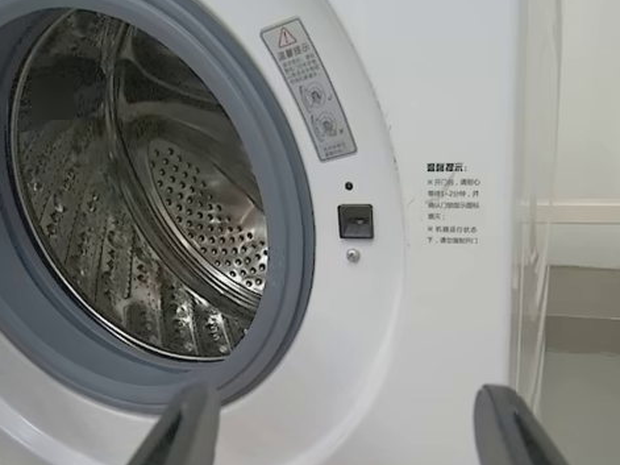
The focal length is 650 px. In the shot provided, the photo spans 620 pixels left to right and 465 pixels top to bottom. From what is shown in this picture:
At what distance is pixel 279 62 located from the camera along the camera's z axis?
384 mm

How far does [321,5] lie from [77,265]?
15.25 inches

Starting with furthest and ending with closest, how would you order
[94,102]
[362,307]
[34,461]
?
[94,102]
[34,461]
[362,307]

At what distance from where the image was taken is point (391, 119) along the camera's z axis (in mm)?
352

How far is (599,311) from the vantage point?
1062 mm

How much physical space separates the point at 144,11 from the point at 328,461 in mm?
317

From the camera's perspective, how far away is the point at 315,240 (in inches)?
16.36

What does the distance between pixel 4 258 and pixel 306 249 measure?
0.949ft

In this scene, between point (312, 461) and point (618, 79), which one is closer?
point (312, 461)

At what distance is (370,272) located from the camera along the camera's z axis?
40.3 centimetres

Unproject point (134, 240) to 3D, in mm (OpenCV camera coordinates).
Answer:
(-197, 10, 718)

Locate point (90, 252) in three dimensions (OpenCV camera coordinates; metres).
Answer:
(-0.223, 0.021, 0.648)

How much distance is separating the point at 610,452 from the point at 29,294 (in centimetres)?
77.3

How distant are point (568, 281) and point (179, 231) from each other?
0.727 metres

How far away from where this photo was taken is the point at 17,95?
1.766ft

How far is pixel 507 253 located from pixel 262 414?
0.745 feet

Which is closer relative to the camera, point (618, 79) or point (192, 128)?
point (192, 128)

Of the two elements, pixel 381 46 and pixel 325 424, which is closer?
pixel 381 46

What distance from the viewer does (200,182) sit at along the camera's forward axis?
0.765m

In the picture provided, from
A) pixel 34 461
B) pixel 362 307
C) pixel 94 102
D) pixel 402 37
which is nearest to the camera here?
pixel 402 37

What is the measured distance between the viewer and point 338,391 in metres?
0.440

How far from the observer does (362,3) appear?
34.0 cm

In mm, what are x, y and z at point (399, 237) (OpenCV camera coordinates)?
(52, 4, 386)
